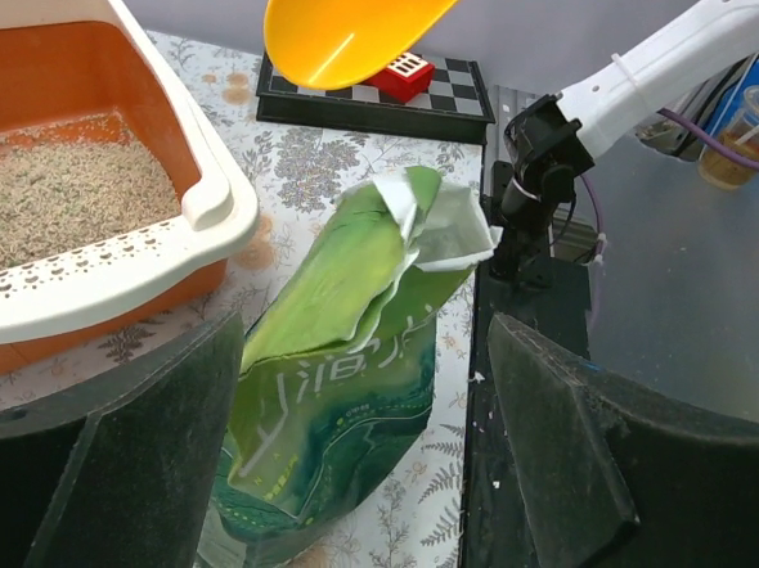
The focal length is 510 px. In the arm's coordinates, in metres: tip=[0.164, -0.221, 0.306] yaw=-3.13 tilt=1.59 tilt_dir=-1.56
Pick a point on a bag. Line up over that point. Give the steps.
Bag: at (333, 397)
Going straight down, the gripper lands at: (324, 493)
Offset right in the image ≈ 0.001 m
Offset up in the image ≈ 0.044 m
Image right, in the arm's axes = (cos(yaw), sin(yaw)) = (cos(-3.13), sin(-3.13)) = (-1.000, -0.012)
Image up, in the arm's axes = (-sin(yaw), cos(yaw)) = (0.012, -1.000)
Move = offset right × image right + offset up × image up = 0.001 × (-1.000, -0.012) + 0.044 × (0.012, -1.000) = (0.000, -0.044) m
Goal = tip + move = (0.164, -0.221) + (0.000, -0.044) = (0.164, -0.265) m
Distance to move = √(0.000² + (-0.044)²) = 0.044 m
Lined up before the move (within 0.02 m)? 0.044 ≥ 0.02, so no
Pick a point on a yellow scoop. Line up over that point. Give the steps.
Yellow scoop: at (347, 12)
Going straight down, the gripper lands at: (324, 493)
Offset right in the image ≈ -0.013 m, after correcting for the viewing angle (in raw pixels, the point is right of the landing spot)
Offset up in the image ≈ 0.139 m
Image right, in the arm's axes = (cos(yaw), sin(yaw)) = (cos(-3.13), sin(-3.13)) = (-1.000, -0.012)
Image up, in the arm's axes = (-sin(yaw), cos(yaw)) = (0.012, -1.000)
Move = offset right × image right + offset up × image up = -0.013 × (-1.000, -0.012) + 0.139 × (0.012, -1.000) = (0.015, -0.139) m
Goal = tip + move = (0.164, -0.221) + (0.015, -0.139) = (0.179, -0.360) m
Distance to move = √(0.015² + (-0.139)²) = 0.140 m
Lined up before the move (within 0.02 m)? 0.140 ≥ 0.02, so no
